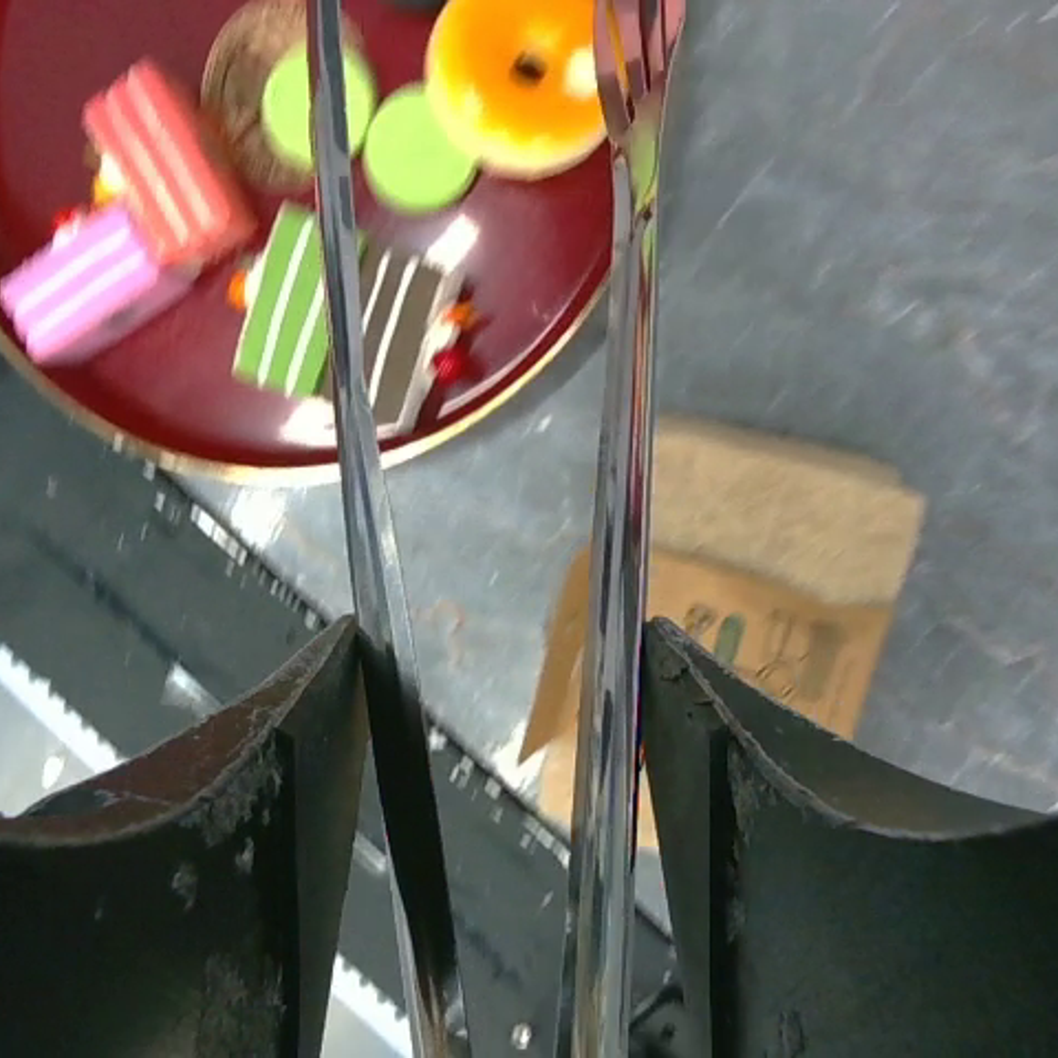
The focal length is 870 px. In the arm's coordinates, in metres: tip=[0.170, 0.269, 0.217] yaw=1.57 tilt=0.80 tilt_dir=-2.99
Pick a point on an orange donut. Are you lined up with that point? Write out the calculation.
Orange donut: pixel (519, 78)
Spot straight below the gripper: (582, 526)
Offset right in the image ≈ -0.019 m
Offset up in the image ≈ 0.159 m
Image right, in the arm's axes = (cos(yaw), sin(yaw)) = (cos(1.57), sin(1.57)) = (0.001, 1.000)
Image up, in the arm's axes = (-sin(yaw), cos(yaw)) = (-1.000, 0.001)
Move = offset right × image right + offset up × image up = -0.019 × (0.001, 1.000) + 0.159 × (-1.000, 0.001) = (-0.159, -0.019) m
Target = tip + move = (0.170, 0.269) + (-0.159, -0.019) = (0.011, 0.250) m
Distance to move = √((-0.159)² + (-0.019)²) = 0.160 m
Lined up (within 0.02 m)? 0.160 ≥ 0.02, so no
